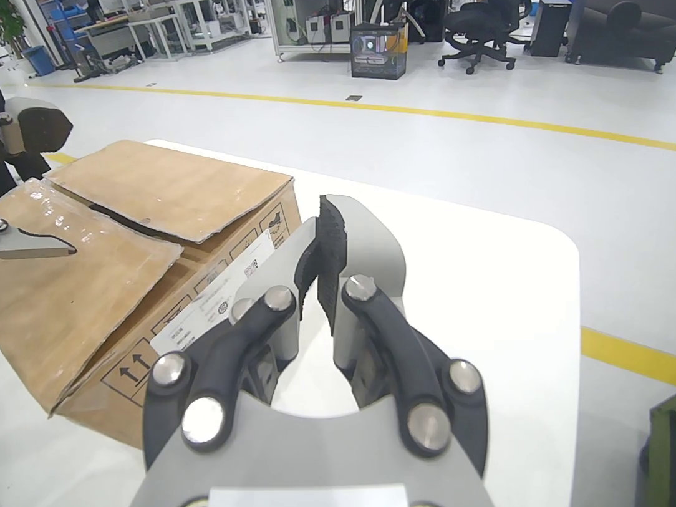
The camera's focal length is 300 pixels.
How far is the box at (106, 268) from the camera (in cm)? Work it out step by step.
Real span ≈ 24.9 cm
Opposite edges: (24, 384), (189, 154)
Span in pixels = √((189 - 24)² + (384 - 154)²) = 283 px
Distance from the camera = focal length × real span / span in pixels = 300 × 24.9 / 283 = 26.4 cm
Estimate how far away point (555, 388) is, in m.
0.268
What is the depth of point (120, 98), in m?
3.330
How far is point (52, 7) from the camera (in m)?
3.975
